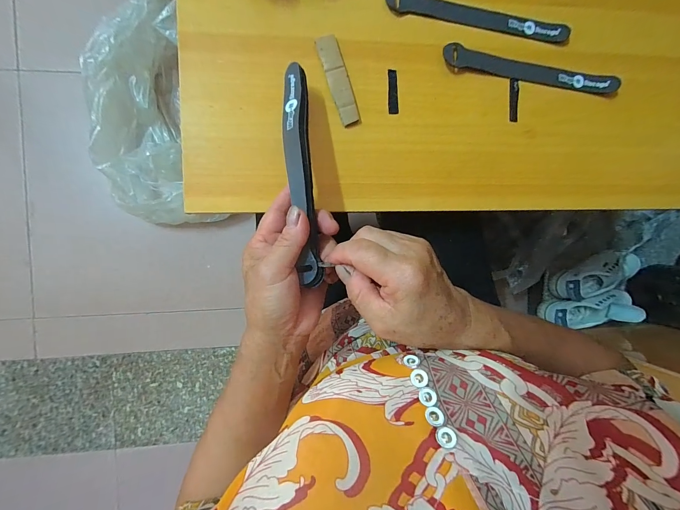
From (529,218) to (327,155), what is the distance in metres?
0.638

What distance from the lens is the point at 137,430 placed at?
786 mm

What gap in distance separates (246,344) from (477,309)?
0.188m

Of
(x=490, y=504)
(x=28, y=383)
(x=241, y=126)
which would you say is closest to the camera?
(x=490, y=504)

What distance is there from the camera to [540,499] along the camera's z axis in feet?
0.504

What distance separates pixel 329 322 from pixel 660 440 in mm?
256

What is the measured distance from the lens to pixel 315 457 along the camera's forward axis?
180mm

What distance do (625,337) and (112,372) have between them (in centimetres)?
143.0

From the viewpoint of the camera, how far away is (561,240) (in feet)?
2.423

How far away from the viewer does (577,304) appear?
2.611 ft

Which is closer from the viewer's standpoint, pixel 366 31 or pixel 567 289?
pixel 366 31

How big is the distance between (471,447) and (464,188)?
0.240m

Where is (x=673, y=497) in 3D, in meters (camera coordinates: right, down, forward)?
(0.169, 0.123, 0.151)

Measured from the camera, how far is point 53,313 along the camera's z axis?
2.524 feet

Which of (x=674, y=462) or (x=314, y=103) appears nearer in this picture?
(x=674, y=462)

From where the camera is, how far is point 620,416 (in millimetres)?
181

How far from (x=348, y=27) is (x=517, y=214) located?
62.7 centimetres

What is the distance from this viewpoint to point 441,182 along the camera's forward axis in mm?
316

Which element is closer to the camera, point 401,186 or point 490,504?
point 490,504

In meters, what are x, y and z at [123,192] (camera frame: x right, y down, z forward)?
(-0.518, -0.150, 0.713)

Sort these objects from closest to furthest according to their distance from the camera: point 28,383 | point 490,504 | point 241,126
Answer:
point 490,504, point 241,126, point 28,383

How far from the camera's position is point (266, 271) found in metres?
0.219

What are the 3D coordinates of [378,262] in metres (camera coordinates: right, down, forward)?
(0.026, 0.005, 0.201)
